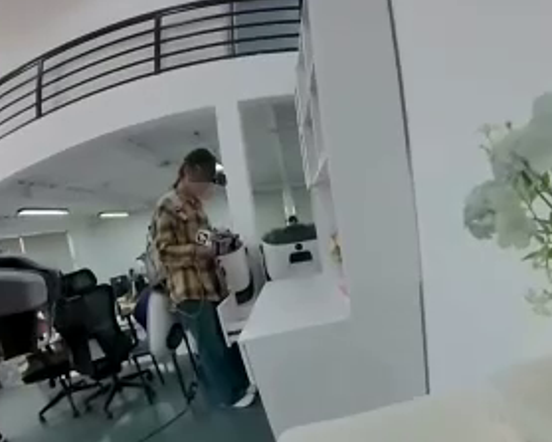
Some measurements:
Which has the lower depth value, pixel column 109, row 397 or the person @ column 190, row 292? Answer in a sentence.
Between the person @ column 190, row 292 and pixel column 109, row 397, the nearer to the camera turns out to be the person @ column 190, row 292.

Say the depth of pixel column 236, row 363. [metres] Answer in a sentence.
From where the picture was taken, pixel column 236, row 363 is about 1.825 m away.

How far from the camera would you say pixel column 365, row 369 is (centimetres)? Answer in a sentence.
The camera sees pixel column 365, row 369 at a depth of 87.8 cm.

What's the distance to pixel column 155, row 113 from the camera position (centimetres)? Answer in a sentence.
The camera sees pixel column 155, row 113 at a depth of 321.8 cm.

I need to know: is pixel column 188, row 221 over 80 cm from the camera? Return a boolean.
True

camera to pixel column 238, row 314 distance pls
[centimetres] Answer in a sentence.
Pixel column 238, row 314 lies at roughly 171.6 cm from the camera.

